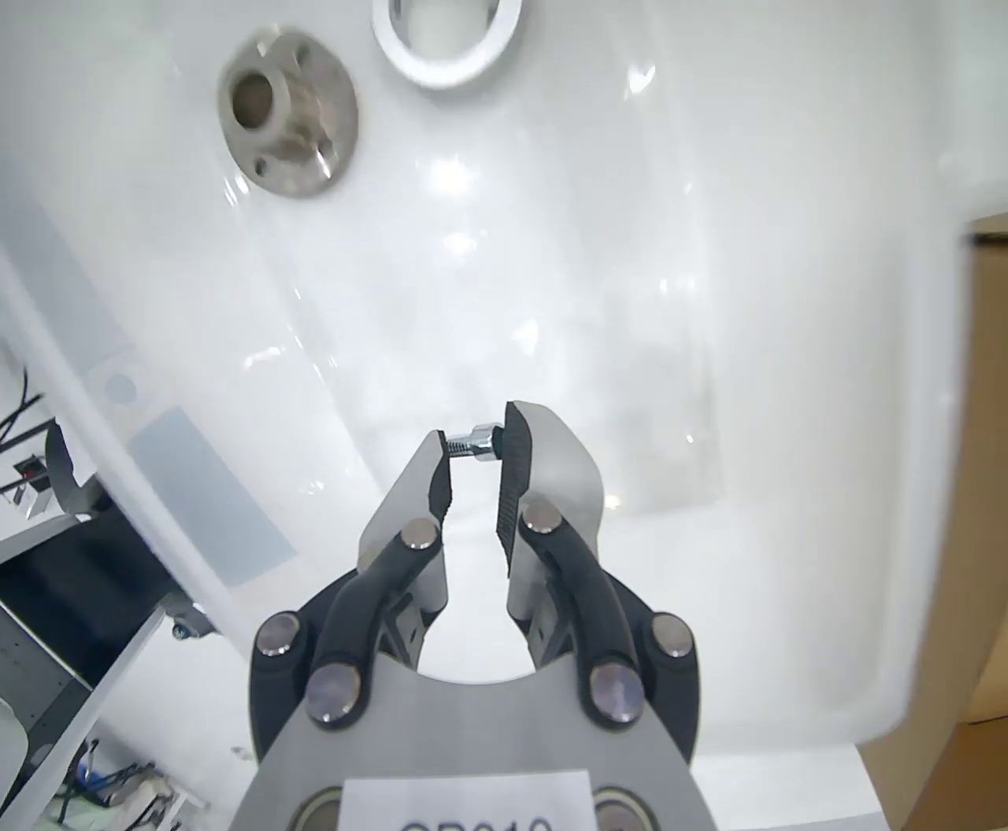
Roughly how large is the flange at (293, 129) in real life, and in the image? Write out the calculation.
Real span: about 6.6 cm
Opposite edges: (268, 30), (310, 197)
Apparent span = sqrt((310 - 268)^2 + (197 - 30)^2) = 172 px
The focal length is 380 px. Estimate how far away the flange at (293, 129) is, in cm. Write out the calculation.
Distance = focal length * real span / apparent span = 380 * 6.6 / 172 = 14.6 cm
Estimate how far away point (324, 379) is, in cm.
20.2
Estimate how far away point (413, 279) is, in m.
0.17
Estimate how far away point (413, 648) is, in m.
0.08
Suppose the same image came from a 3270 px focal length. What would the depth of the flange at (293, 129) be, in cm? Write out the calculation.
Distance = focal length * real span / apparent span = 3270 * 6.6 / 172 = 125.5 cm
